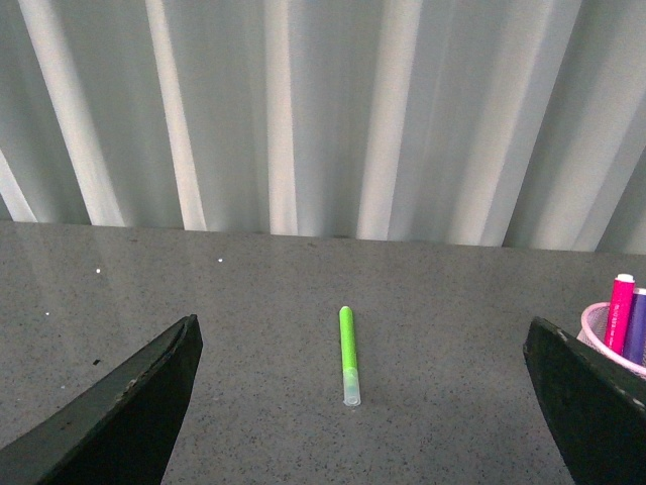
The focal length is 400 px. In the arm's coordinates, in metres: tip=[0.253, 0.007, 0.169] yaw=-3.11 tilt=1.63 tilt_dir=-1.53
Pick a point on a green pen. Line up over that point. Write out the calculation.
Green pen: pixel (348, 353)
Spot straight below the gripper: below the image
Offset right in the image ≈ 0.026 m
Offset up in the image ≈ 0.260 m
Image right, in the arm's axes = (cos(yaw), sin(yaw)) = (cos(-3.11), sin(-3.11)) = (-1.000, -0.032)
Image up, in the arm's axes = (-sin(yaw), cos(yaw)) = (0.032, -1.000)
Move = offset right × image right + offset up × image up = 0.026 × (-1.000, -0.032) + 0.260 × (0.032, -1.000) = (-0.018, -0.261) m
Target = tip + move = (0.253, 0.007) + (-0.018, -0.261) = (0.235, -0.254) m
Distance to move = √((-0.018)² + (-0.261)²) = 0.262 m
Lined up to begin with (within 0.02 m)? 0.262 ≥ 0.02, so no
